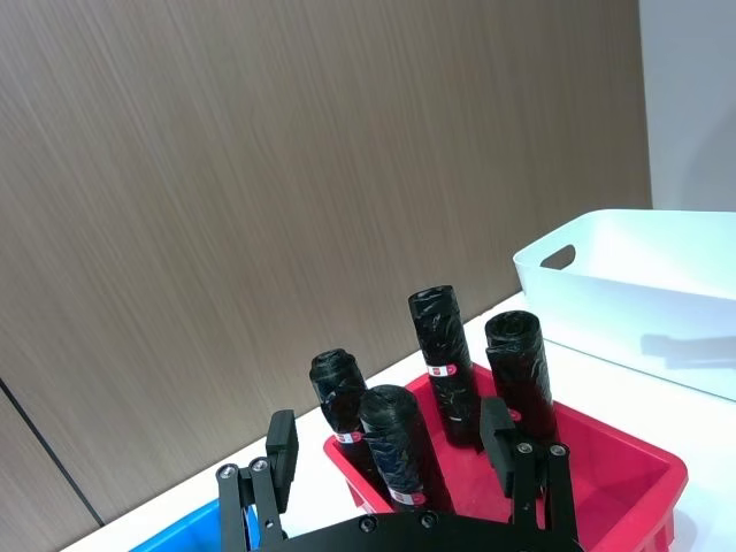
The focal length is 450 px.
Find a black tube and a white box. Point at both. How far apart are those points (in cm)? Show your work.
Black tube: pixel (397, 436), depth ~ 29.0 cm
White box: pixel (642, 301), depth ~ 43.8 cm
Offset in the image plane ~ 25.9 cm
Depth offset = 43.8 - 29.0 = 14.8 cm
Total distance = sqrt(offset in the image plane**2 + depth offset**2) = sqrt(25.9**2 + 14.8**2) = 29.8 cm
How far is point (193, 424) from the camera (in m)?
0.539
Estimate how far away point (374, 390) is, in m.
0.312
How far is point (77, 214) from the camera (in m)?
0.450
